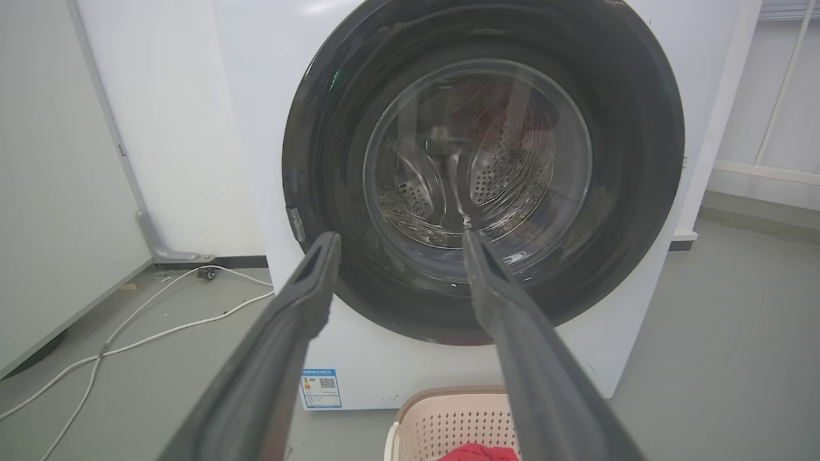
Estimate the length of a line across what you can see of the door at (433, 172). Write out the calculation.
Actual size ≈ 48.5 cm
Edges: (282, 172), (680, 172)
Size in pixels = 680 − 282 = 398 px
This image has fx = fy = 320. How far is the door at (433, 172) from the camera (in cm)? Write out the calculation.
Depth = focal length × actual size / size in pixels = 320 × 48.5 / 398 = 39.0 cm
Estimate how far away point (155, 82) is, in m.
0.891
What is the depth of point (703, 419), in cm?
58.3
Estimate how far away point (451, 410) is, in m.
0.520
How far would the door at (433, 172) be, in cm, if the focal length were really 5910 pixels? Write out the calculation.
Depth = focal length × actual size / size in pixels = 5910 × 48.5 / 398 = 720.2 cm
